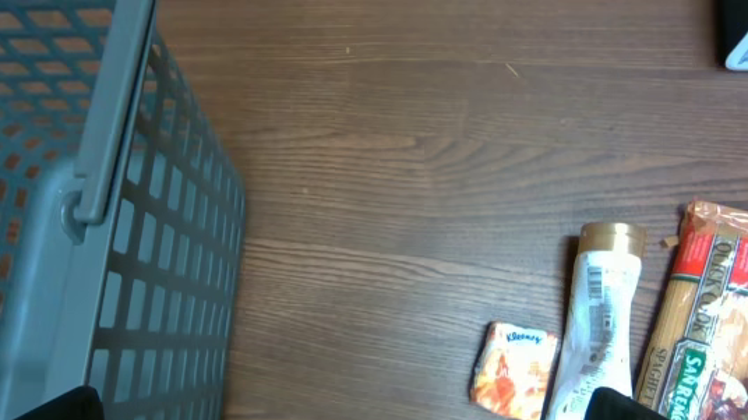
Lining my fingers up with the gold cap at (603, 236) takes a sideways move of 21.6 centimeters right.
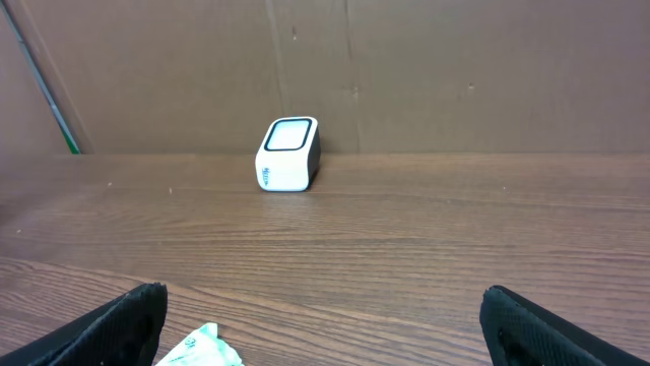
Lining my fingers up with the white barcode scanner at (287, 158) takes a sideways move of 5.7 centimeters left.
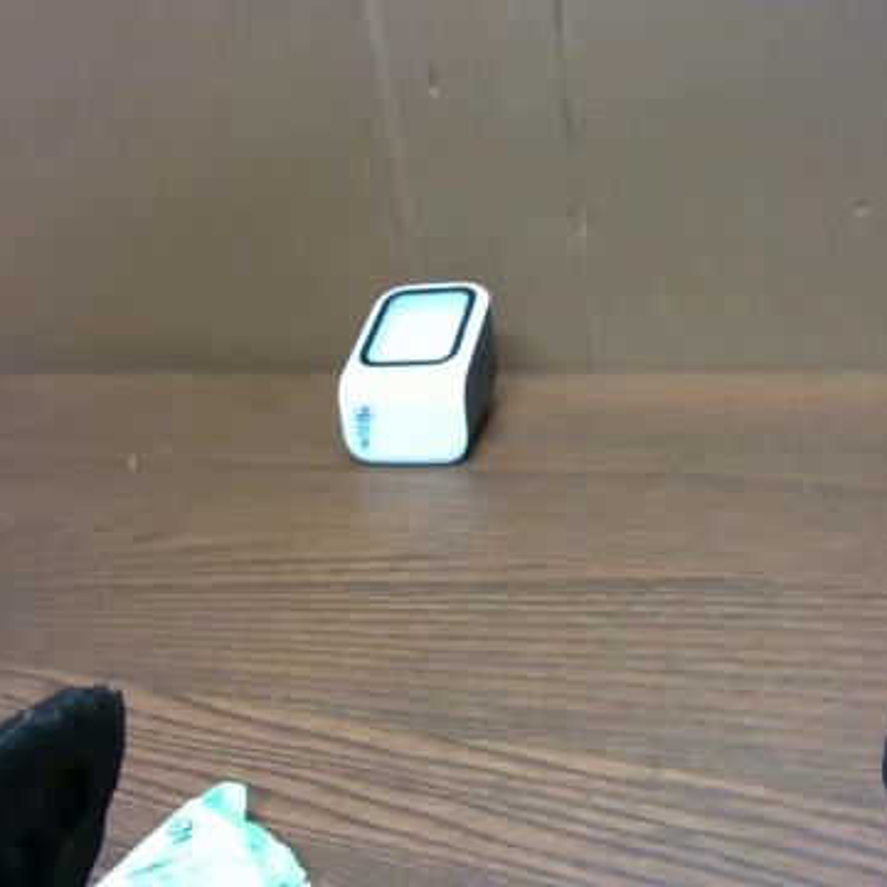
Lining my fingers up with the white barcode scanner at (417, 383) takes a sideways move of 5.7 centimeters left.
